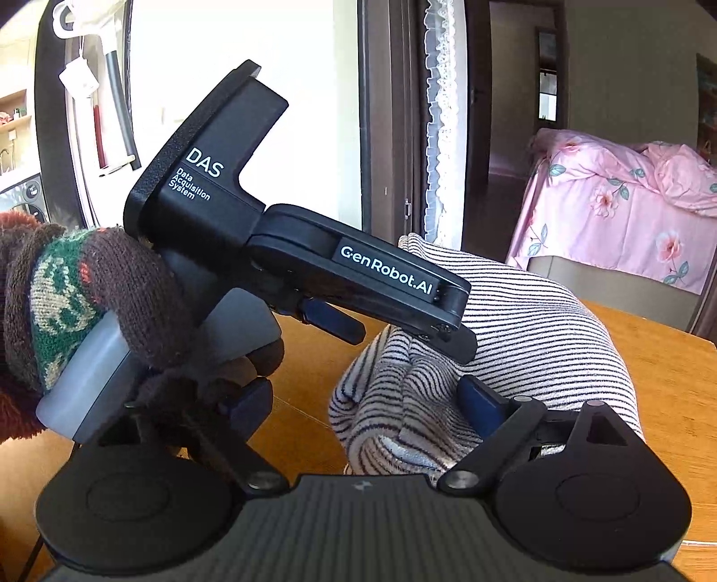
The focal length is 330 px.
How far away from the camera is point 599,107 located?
204.5cm

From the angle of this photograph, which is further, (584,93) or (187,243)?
(584,93)

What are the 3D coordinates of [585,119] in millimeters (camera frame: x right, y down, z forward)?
(2017, -1660, 2189)

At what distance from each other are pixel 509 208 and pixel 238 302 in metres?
2.52

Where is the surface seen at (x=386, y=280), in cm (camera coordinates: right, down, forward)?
(0.8, -0.8, 11.7)

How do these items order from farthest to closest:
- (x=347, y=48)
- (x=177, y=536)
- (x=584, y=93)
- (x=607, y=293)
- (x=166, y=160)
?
1. (x=584, y=93)
2. (x=607, y=293)
3. (x=347, y=48)
4. (x=166, y=160)
5. (x=177, y=536)

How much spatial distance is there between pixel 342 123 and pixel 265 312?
0.47 meters

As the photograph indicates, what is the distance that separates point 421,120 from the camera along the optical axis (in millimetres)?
691

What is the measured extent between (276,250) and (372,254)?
0.03m

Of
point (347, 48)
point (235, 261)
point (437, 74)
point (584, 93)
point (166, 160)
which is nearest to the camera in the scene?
point (166, 160)

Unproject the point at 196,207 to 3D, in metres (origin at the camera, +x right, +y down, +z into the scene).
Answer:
(-0.061, -0.035, 0.109)

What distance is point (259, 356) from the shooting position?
0.16 m

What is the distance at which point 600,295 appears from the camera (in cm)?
102.8

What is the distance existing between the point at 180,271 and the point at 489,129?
3419 millimetres

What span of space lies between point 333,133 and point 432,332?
48.6cm

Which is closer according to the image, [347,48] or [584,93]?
[347,48]

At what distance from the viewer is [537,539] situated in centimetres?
3.7

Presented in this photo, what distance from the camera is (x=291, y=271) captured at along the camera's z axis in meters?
0.13

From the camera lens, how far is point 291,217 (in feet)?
0.38

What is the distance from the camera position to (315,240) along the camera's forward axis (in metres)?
0.12

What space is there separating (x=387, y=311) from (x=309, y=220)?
45mm

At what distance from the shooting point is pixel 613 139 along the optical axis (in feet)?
6.95
